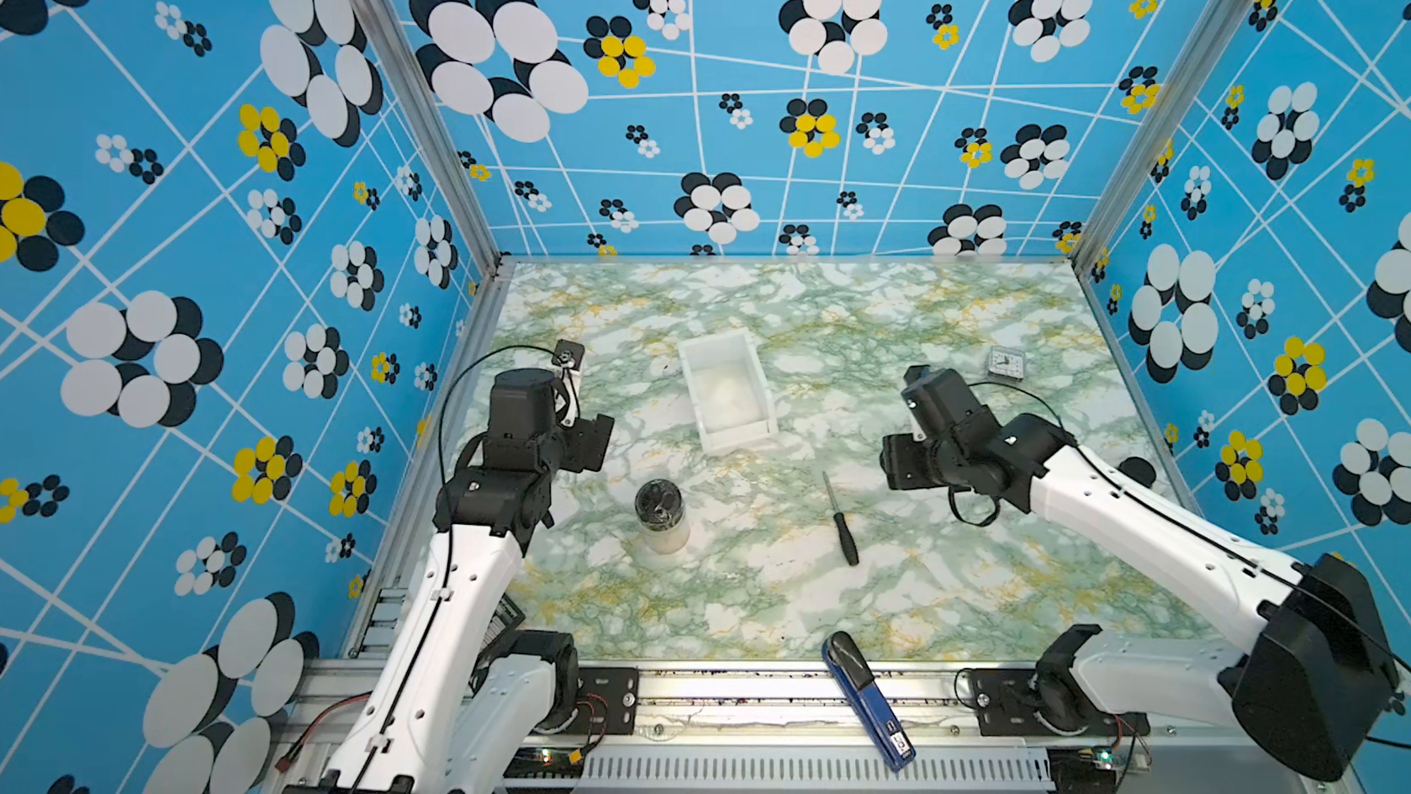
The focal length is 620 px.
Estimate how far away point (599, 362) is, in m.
1.08
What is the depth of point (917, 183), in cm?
113.5
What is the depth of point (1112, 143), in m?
1.06
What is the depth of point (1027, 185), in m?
1.13
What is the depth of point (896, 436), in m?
0.74
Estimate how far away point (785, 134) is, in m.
1.06
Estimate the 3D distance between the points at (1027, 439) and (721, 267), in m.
0.74
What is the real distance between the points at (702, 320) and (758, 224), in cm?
22.5
